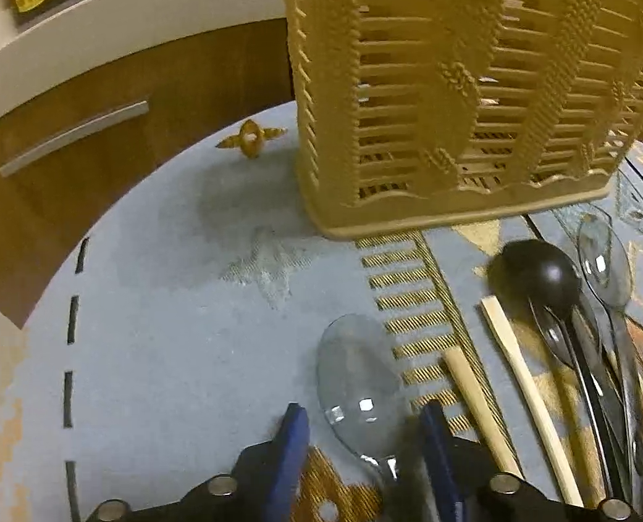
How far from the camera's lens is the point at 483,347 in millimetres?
137

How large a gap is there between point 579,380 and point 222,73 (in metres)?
0.276

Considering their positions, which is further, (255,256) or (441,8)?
(255,256)

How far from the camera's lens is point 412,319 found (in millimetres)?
146

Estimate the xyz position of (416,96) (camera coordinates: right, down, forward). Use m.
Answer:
(0.031, -0.058, 0.121)

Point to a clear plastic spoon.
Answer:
(359, 387)

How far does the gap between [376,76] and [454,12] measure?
3.4cm

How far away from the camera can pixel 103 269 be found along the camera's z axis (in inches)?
6.95

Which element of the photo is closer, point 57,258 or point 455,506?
point 455,506

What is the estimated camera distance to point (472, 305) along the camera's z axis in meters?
0.148

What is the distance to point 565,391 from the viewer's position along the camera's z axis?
122 millimetres

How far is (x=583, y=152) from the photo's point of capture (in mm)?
151

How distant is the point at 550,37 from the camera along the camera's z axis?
99 millimetres

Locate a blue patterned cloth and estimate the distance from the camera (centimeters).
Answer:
(168, 306), 15.9 centimeters

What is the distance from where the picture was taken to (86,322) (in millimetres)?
158

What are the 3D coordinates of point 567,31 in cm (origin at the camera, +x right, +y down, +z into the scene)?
(8.1, -8.6, 9.5)

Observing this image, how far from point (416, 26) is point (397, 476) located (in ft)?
0.478

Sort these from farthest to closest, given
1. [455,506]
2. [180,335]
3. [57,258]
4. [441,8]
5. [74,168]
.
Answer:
[57,258]
[74,168]
[180,335]
[441,8]
[455,506]

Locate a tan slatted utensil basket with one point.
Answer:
(464, 66)

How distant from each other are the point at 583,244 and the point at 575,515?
5.97 inches

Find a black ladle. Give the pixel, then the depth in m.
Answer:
[540,276], 0.136 m
